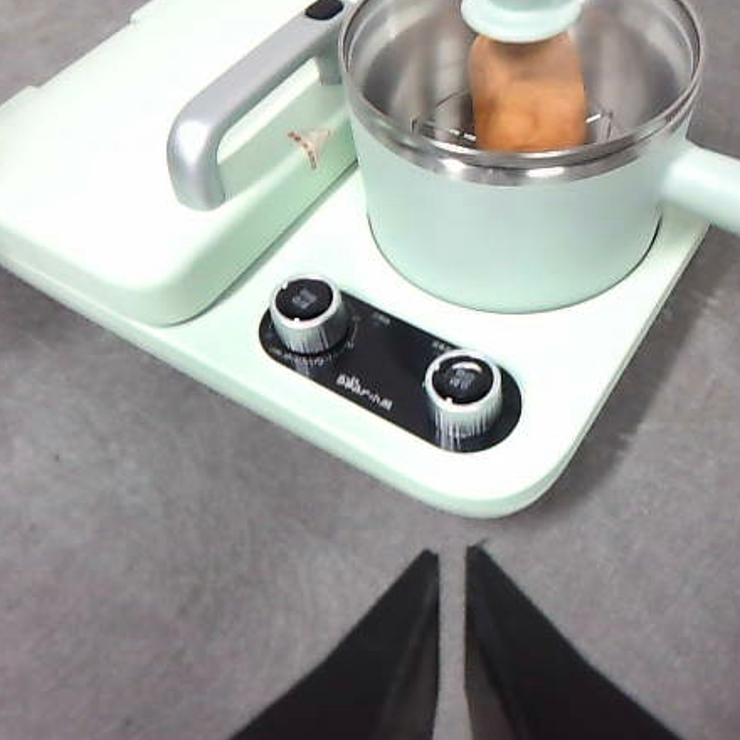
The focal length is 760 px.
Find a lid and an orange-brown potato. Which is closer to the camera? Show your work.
Lid: pixel (59, 185), depth ≈ 37.7 cm
Orange-brown potato: pixel (530, 108), depth ≈ 32.9 cm
Compare the depths: 32.9 < 37.7
Closer: orange-brown potato
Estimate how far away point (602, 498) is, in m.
0.372
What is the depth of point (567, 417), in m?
0.334
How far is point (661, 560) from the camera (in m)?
0.354
